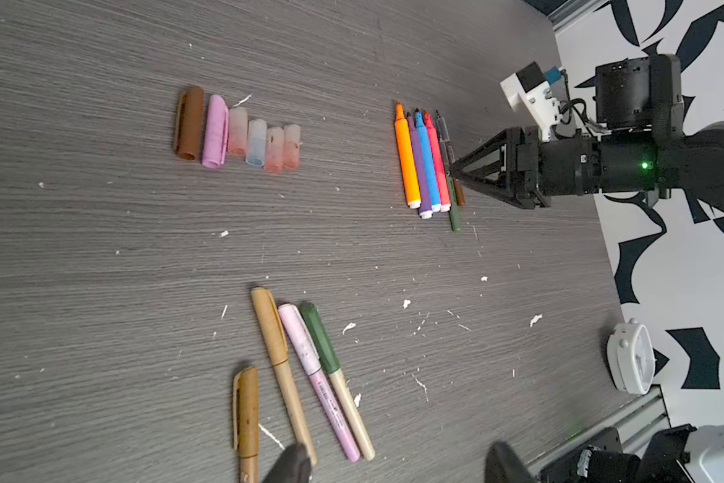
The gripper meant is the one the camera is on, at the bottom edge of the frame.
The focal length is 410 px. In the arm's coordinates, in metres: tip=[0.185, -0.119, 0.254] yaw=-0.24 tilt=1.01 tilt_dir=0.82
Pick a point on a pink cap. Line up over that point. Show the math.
Pink cap: at (216, 111)
Spot straight below the gripper: (162, 428)
Offset right in the image ≈ -0.001 m
Offset up in the image ≈ 0.225 m
Image right, in the arm's axes = (cos(yaw), sin(yaw)) = (cos(-0.24), sin(-0.24)) = (0.971, -0.238)
Image up, in the arm's axes = (-sin(yaw), cos(yaw)) = (0.238, 0.971)
Move = offset right × image right + offset up × image up = -0.001 × (0.971, -0.238) + 0.225 × (0.238, 0.971) = (0.053, 0.219) m
Goal = tip + move = (0.185, -0.119) + (0.053, 0.219) = (0.238, 0.100) m
Length of the move = √(0.053² + 0.219²) = 0.225 m
Lined up already (within 0.02 m)? 0.225 ≥ 0.02, so no
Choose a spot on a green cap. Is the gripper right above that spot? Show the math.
Green cap: at (307, 307)
Spot straight below the gripper: (162, 428)
Offset right in the image ≈ 0.095 m
Offset up in the image ≈ 0.085 m
Image right, in the arm's axes = (cos(yaw), sin(yaw)) = (cos(-0.24), sin(-0.24)) = (0.971, -0.238)
Image up, in the arm's axes = (-sin(yaw), cos(yaw)) = (0.238, 0.971)
Move = offset right × image right + offset up × image up = 0.095 × (0.971, -0.238) + 0.085 × (0.238, 0.971) = (0.112, 0.060) m
Goal = tip + move = (0.185, -0.119) + (0.112, 0.060) = (0.297, -0.059) m
Length of the move = √(0.112² + 0.060²) = 0.127 m
Lined up (within 0.02 m)? 0.127 ≥ 0.02, so no
